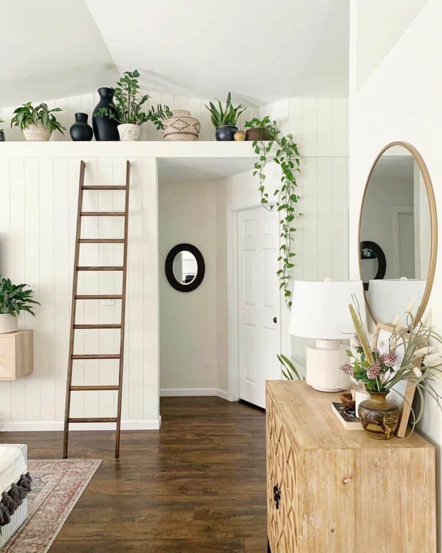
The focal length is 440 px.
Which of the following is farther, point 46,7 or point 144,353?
point 144,353

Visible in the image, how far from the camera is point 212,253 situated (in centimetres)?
498

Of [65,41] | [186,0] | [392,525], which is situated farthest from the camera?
[65,41]

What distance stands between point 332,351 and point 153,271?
7.62 ft

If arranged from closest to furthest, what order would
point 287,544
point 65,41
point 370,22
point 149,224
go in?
point 287,544, point 370,22, point 65,41, point 149,224

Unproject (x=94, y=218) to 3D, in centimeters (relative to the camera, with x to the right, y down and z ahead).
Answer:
(-111, -51, 385)

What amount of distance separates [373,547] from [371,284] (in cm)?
97

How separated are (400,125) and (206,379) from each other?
3874mm

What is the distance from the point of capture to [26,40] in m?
3.17

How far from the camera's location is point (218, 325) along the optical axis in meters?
4.93

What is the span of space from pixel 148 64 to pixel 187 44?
0.54 metres

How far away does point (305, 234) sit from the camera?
154 inches

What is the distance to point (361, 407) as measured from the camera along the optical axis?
134 centimetres

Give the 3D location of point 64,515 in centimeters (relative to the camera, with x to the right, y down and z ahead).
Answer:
(-88, 134, 247)

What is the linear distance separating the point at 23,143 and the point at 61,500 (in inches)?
112

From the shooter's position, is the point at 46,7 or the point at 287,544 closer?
the point at 287,544

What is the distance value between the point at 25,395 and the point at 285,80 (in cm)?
344

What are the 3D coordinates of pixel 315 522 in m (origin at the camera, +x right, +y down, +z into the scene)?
(0.26, 0.69, 1.23)

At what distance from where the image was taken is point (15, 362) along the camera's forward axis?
138 inches

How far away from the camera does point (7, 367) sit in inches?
138

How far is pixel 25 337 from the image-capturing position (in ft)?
12.0

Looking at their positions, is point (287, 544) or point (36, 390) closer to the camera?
point (287, 544)

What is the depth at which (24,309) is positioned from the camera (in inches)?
144
